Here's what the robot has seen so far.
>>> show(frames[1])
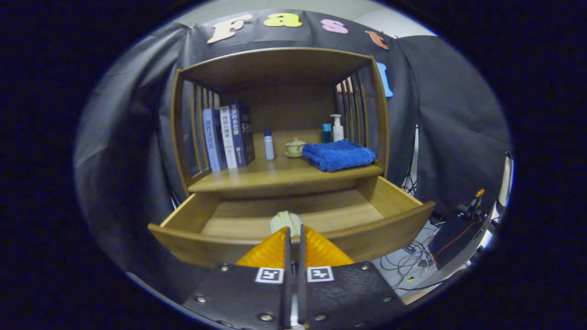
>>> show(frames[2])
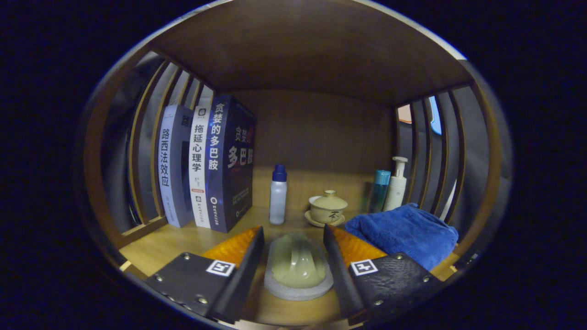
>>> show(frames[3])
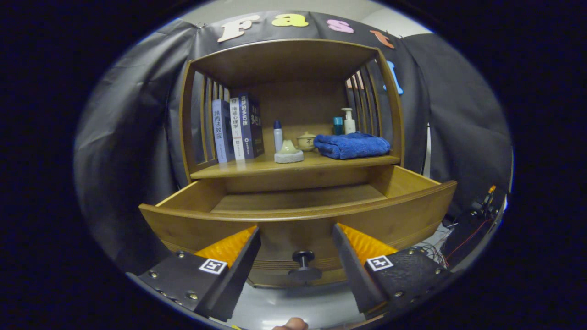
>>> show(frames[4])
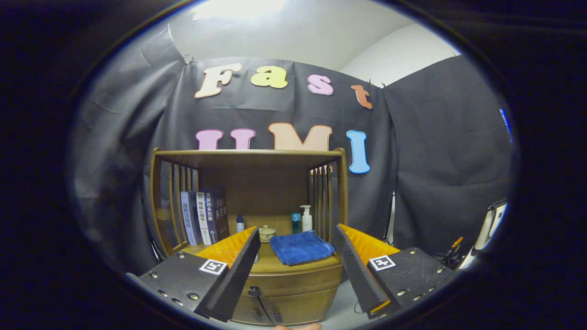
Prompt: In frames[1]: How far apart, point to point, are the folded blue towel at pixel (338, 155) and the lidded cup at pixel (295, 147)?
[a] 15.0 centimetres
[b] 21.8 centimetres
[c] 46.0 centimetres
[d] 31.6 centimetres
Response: b

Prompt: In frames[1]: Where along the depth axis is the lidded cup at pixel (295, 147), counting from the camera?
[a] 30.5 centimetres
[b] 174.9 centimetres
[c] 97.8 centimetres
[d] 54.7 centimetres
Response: d

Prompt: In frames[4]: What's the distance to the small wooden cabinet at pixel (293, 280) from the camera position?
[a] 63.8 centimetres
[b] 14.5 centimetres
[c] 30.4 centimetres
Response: c

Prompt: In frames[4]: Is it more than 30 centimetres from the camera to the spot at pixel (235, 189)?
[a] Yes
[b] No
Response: a

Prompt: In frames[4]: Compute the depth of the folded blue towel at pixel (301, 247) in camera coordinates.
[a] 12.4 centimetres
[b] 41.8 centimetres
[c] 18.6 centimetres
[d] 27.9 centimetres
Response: b

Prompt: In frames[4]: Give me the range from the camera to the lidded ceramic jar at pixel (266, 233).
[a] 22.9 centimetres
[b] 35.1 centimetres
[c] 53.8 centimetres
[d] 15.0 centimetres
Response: c

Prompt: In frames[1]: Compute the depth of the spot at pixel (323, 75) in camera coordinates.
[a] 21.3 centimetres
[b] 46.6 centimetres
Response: b

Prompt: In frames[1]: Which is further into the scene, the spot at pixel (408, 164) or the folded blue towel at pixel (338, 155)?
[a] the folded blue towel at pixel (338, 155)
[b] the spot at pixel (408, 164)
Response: b

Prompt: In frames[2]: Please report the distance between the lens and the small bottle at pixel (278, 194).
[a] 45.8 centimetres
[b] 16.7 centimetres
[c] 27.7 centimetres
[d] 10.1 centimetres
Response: c

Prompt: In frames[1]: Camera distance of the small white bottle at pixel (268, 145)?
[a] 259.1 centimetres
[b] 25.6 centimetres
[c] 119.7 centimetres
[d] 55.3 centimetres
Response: d

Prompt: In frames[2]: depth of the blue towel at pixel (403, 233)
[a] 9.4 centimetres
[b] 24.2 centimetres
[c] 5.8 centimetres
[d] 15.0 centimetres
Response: d

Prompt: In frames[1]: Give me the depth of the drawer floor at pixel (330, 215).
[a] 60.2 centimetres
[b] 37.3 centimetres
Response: b

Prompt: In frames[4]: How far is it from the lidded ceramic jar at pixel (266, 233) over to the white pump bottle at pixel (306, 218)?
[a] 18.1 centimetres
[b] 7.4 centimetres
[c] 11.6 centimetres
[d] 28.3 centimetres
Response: a

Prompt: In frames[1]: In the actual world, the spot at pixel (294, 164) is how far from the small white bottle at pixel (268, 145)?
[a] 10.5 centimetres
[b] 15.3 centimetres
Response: b

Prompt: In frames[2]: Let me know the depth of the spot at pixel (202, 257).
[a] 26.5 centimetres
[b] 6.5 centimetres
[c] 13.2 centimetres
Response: b

